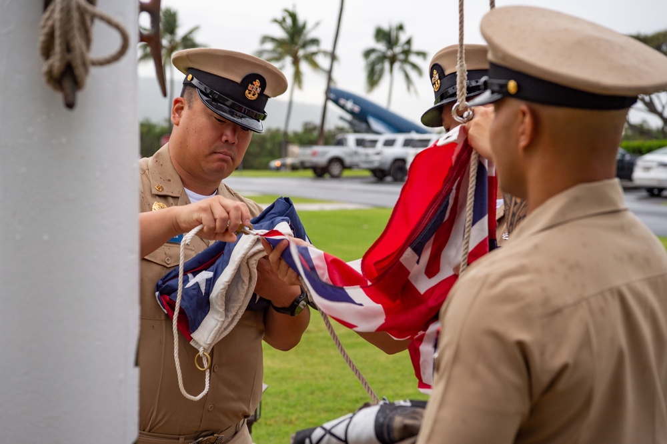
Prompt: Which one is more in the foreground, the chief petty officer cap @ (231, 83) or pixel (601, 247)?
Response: pixel (601, 247)

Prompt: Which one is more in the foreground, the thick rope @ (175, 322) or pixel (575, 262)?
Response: pixel (575, 262)

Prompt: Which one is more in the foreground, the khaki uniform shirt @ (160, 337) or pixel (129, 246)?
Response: pixel (129, 246)

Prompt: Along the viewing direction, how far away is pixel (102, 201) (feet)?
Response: 5.0 ft

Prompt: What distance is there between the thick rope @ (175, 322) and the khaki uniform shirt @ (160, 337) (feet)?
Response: 0.4 ft

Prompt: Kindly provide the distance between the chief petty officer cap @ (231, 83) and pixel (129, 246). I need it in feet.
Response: 3.1 ft

